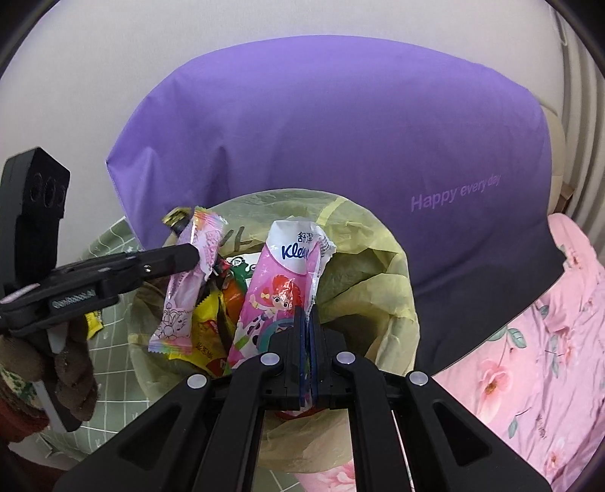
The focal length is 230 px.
Q: The crinkled yellow bin bag at (378, 265) vs the smooth purple cover at (340, 125), which is nearer the lens?
a. the crinkled yellow bin bag
b. the smooth purple cover
A: a. the crinkled yellow bin bag
Q: depth of pixel (481, 160)
a. 316 mm
b. 693 mm
A: a. 316 mm
Q: What's the range from the camera to the glossy Kleenex pack at (280, 288)?
a. 251 mm
b. 496 mm
c. 127 mm
A: c. 127 mm
Q: Let me know whether pixel (406, 232) is farther from the camera than 460 mm.
a. Yes
b. No
A: b. No
Q: Work out how far pixel (177, 360) is from the camera's viewpoint.
a. 278 mm
b. 147 mm
A: b. 147 mm
